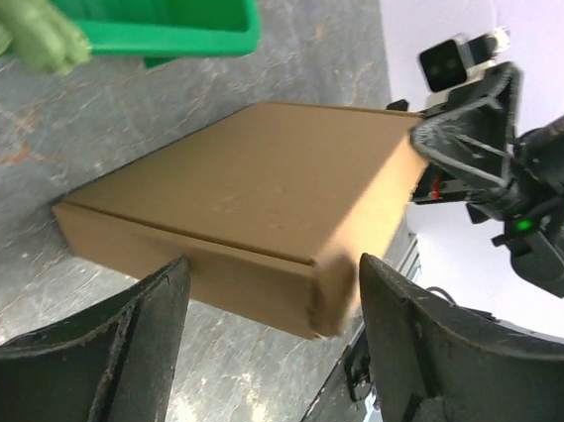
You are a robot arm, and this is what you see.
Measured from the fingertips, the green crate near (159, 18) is 18.4 cm away.
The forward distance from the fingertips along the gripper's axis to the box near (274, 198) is 3.1 cm.
